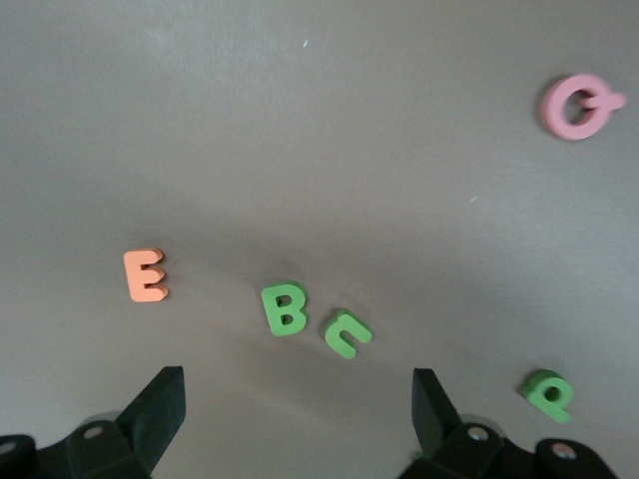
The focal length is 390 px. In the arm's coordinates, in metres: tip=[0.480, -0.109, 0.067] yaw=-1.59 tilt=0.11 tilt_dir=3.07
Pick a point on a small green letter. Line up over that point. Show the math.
Small green letter: at (334, 332)
Spot straight below the gripper: (306, 323)
Error right in the image: about 0.017 m
Error up in the image: about -0.007 m
Image right, in the arm's axes = (cos(yaw), sin(yaw)) = (cos(-1.59), sin(-1.59)) = (-0.019, -1.000)
Image up, in the arm's axes = (-sin(yaw), cos(yaw)) = (1.000, -0.019)
Move = error right * image right + error up * image up = 0.017 * (-0.019, -1.000) + (-0.007) * (1.000, -0.019) = (-0.007, -0.017) m
New position = tip + move = (0.480, -0.109) + (-0.007, -0.017) = (0.473, -0.126) m
Distance to move = sqrt((-0.007)^2 + (-0.017)^2) = 0.018 m
Lined up already (within 0.02 m)? 0.018 < 0.02, so yes
